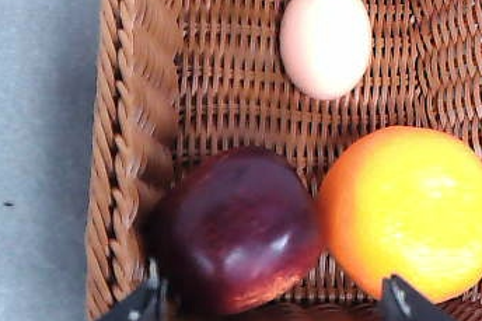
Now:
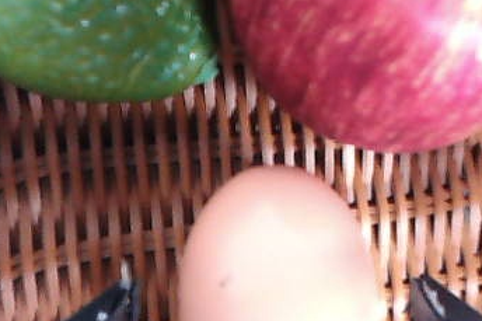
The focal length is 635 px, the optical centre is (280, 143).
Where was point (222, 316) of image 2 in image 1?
[305, 23]
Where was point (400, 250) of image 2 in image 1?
[376, 61]
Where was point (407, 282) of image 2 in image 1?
[378, 81]
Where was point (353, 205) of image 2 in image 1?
hidden
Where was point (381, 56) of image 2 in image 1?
out of view
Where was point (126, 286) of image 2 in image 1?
on the gripper
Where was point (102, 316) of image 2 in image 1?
on the gripper
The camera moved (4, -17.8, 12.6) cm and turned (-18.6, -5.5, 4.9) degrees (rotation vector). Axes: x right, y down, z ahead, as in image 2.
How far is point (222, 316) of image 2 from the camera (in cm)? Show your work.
Match in image 1: (305, 23)
Lens distortion: small
Without the rotation = (305, 23) rotated by (18.6, 5.5, -4.9) degrees = (353, -220)
Disparity in y = -220 - 316 = -536 px
Pixels from centre = -220 - 143 = -363 px
Depth = (focal length · move down - pixels from centre · move ahead) / disparity = (635 · (-17.8) - (-363) · 12.6) / (-536) = (-11303 - (-4573.8)) / (-536) = -6729.2 / (-536) = 12.6 cm
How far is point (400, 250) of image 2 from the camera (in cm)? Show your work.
Match in image 1: (376, 61)
Lens distortion: small
Without the rotation = (376, 61) rotated by (18.6, 5.5, -4.9) degrees = (436, -183)
Disparity in y = -183 - 250 = -433 px
Pixels from centre = -183 - 143 = -326 px
Depth = (focal length · move down - pixels from centre · move ahead) / disparity = (635 · (-17.8) - (-326) · 12.6) / (-433) = (-11303 - (-4107.6)) / (-433) = -7195.4 / (-433) = 16.6 cm
